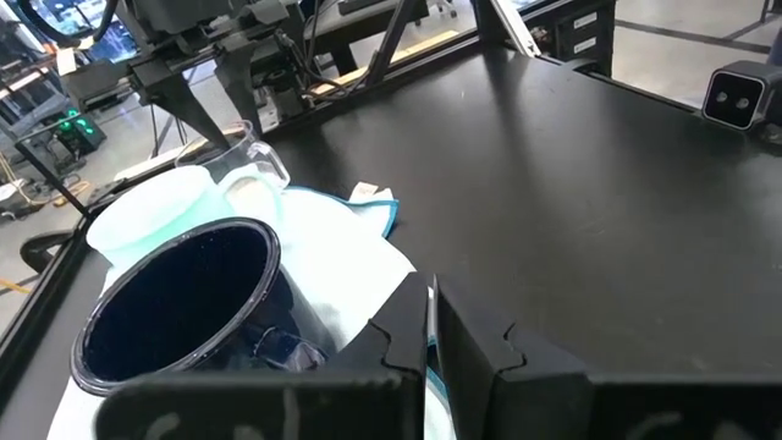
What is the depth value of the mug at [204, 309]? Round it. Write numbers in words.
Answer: twenty-four centimetres
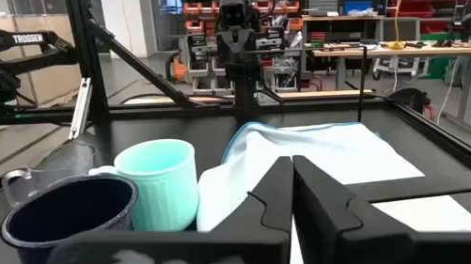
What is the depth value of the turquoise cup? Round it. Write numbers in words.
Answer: thirty-eight centimetres
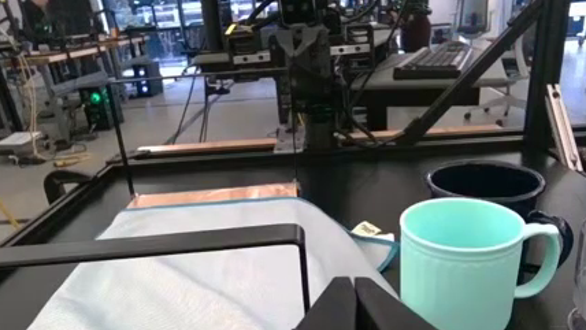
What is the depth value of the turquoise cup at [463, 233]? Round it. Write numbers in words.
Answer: thirty-five centimetres
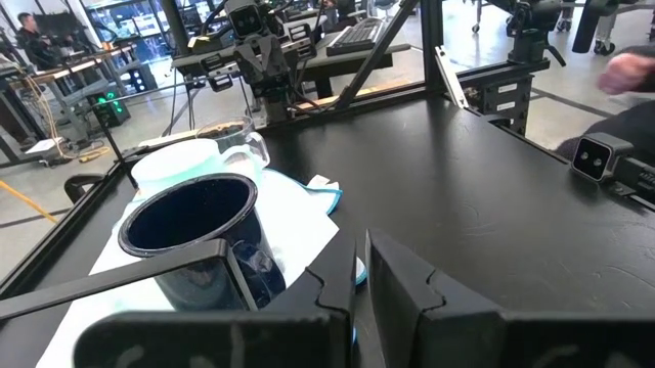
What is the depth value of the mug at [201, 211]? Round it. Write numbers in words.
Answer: twenty-nine centimetres
